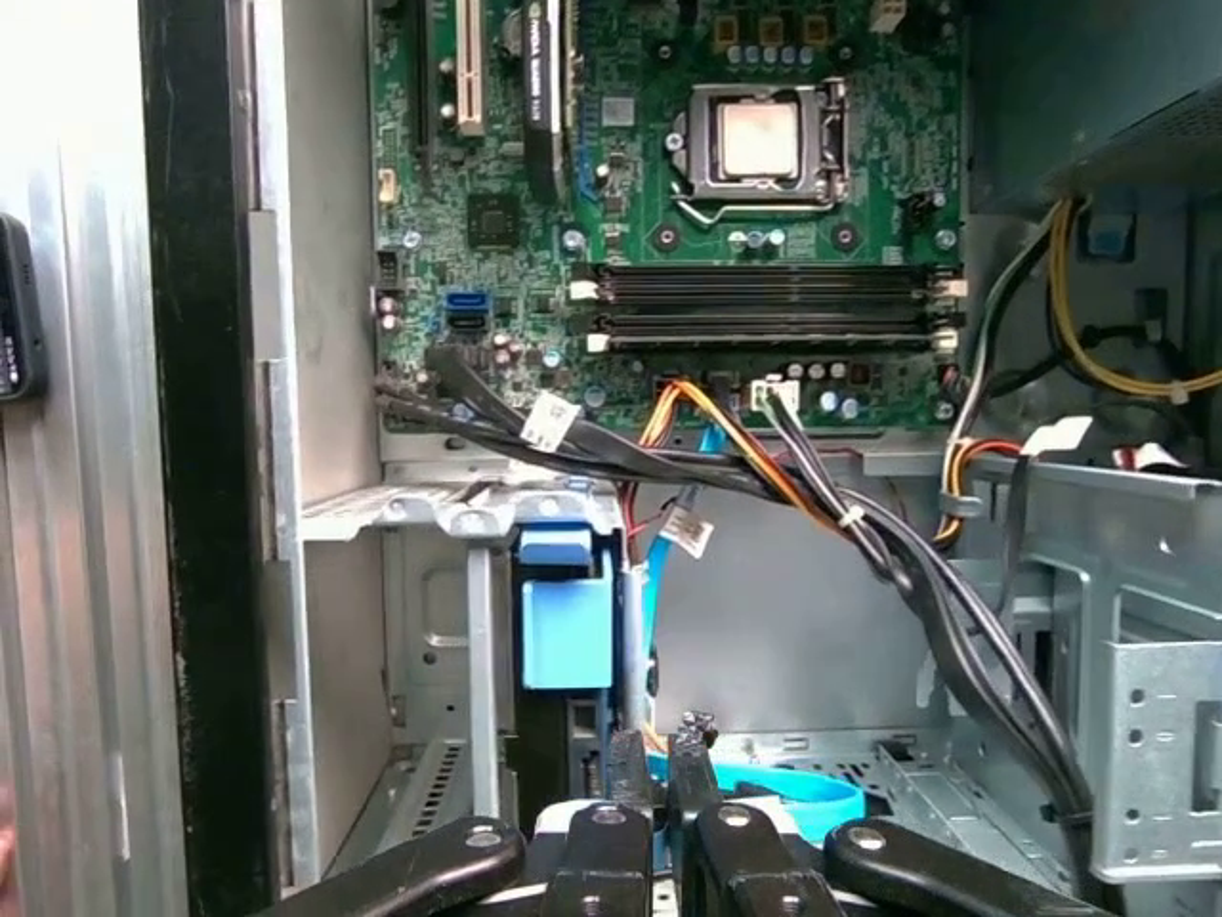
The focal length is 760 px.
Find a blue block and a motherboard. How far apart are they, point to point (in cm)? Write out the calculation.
Blue block: at (566, 616), depth ≈ 18.1 cm
Motherboard: at (638, 191), depth ≈ 31.1 cm
Offset across the image ≈ 15.1 cm
Depth offset = 31.1 − 18.1 = 13.0 cm
Straight-line distance = √(offset across the image² + depth offset²) = √(15.1² + 13.0²) = 19.9 cm
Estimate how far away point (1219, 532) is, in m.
0.190
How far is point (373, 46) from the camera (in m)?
0.304
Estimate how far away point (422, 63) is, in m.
0.295
